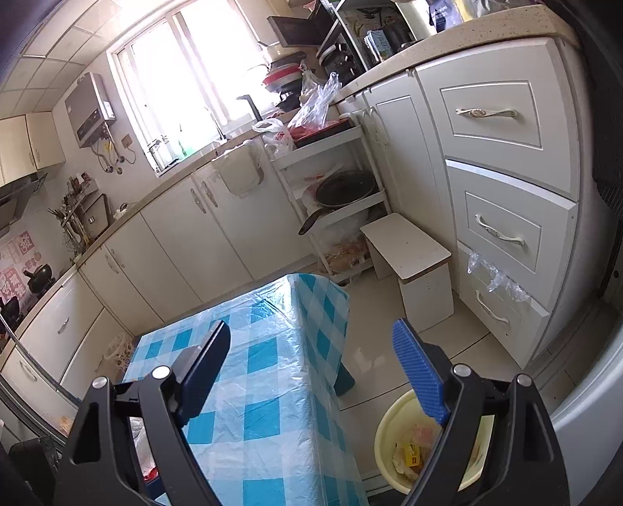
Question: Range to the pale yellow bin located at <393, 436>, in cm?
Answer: 33.9

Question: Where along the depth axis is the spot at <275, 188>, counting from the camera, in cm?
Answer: 108.1

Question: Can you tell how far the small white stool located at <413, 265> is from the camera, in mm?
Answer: 624

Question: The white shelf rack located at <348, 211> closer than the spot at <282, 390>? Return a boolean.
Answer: False

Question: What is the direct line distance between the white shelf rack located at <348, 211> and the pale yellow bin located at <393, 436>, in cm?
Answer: 78.7

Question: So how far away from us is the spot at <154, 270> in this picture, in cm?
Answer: 117.7

